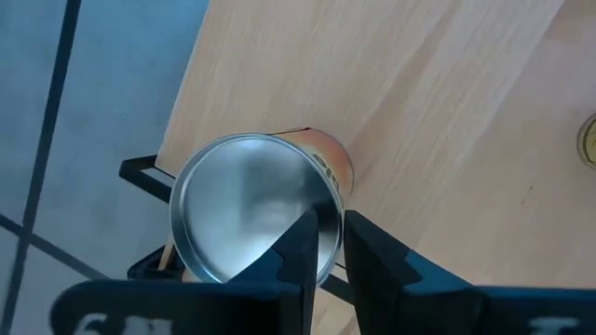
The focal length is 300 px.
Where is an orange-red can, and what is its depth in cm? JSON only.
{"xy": [248, 209], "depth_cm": 12.2}
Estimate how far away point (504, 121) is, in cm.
30.3
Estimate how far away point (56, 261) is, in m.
1.66
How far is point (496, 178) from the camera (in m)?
0.31
